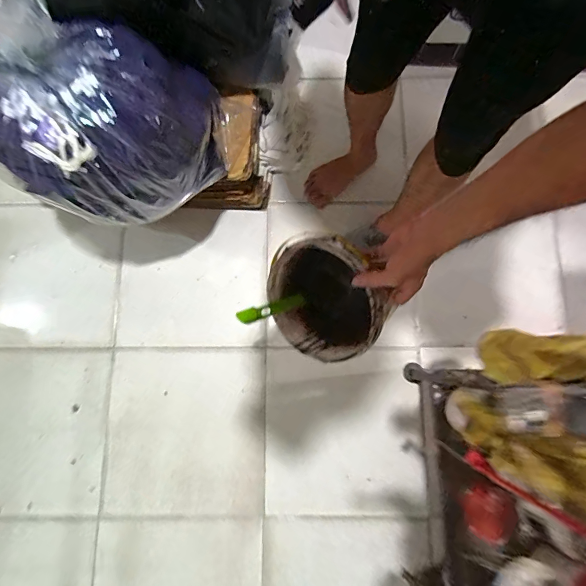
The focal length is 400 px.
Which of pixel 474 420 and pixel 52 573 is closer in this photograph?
pixel 474 420

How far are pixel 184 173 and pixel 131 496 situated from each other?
0.790m

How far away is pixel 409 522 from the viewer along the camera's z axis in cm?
102.0

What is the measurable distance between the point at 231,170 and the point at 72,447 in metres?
0.793

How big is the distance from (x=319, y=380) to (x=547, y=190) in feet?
2.526

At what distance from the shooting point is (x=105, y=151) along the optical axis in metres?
0.587

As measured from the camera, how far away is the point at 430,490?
1052 mm

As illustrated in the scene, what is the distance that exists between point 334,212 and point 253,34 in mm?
529

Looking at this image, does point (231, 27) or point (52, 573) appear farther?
point (52, 573)

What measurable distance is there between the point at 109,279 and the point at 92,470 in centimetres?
48.0

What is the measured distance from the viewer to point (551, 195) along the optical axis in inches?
16.00

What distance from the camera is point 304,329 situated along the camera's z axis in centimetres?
73.1

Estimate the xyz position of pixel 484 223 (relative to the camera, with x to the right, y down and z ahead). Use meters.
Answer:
(0.219, -0.081, 0.461)

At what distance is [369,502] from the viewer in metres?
1.028

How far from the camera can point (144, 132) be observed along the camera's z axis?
61.4 centimetres

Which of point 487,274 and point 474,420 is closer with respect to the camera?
point 474,420

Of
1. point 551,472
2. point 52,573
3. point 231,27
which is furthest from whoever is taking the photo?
point 52,573

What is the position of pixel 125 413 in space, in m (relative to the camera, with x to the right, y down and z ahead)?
(-0.429, 0.305, 1.052)

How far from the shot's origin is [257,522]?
101.8cm

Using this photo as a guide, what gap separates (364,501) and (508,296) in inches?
25.59

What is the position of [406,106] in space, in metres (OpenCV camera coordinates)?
(0.341, -0.565, 1.180)

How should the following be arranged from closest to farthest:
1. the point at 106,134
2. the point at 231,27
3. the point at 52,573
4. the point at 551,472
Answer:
the point at 551,472, the point at 106,134, the point at 231,27, the point at 52,573

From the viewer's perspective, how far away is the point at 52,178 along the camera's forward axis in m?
0.621
